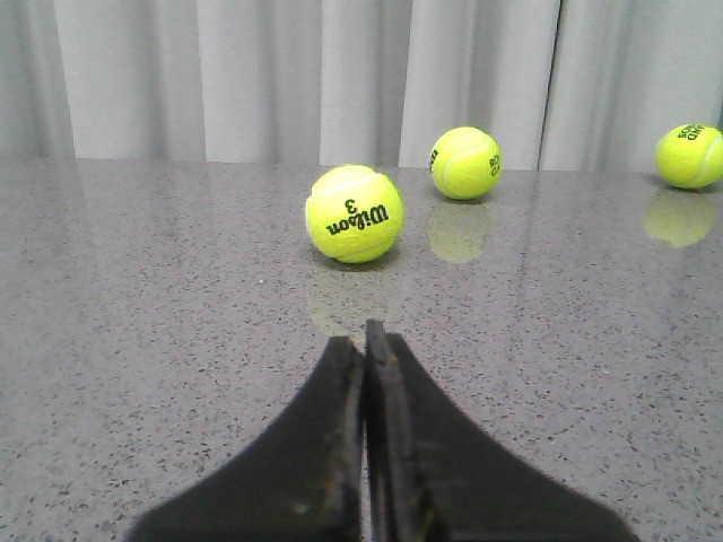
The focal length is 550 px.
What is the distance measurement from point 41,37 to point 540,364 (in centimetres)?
65.2

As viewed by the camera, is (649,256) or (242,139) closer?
(649,256)

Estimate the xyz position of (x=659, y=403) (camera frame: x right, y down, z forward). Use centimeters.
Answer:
(13.7, 7.3, 25.7)

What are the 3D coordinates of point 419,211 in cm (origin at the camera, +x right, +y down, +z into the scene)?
(5.4, -3.2, 52.1)

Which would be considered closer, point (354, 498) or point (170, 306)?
point (354, 498)

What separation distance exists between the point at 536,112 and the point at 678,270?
297 millimetres

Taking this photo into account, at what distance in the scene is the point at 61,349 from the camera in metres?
0.301

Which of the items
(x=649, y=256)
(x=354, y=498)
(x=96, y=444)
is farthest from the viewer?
(x=649, y=256)

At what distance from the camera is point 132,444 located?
9.19 inches

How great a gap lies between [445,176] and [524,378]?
28.5 centimetres

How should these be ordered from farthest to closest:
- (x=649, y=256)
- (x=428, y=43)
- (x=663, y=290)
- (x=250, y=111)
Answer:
(x=250, y=111), (x=428, y=43), (x=649, y=256), (x=663, y=290)

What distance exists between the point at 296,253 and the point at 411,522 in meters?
0.364

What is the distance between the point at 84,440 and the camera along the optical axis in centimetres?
23.6

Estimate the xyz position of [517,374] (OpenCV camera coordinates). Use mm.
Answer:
(78, 65, 280)

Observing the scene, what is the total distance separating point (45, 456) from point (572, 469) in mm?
212

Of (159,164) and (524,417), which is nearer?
(524,417)

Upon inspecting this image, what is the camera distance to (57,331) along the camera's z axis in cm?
31.8

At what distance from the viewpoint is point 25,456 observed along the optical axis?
227mm

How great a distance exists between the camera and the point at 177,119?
676 millimetres

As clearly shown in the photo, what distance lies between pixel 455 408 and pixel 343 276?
0.301 meters

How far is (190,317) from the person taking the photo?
33.4 centimetres

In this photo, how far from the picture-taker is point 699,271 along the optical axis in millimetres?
395

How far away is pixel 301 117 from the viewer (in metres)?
0.666
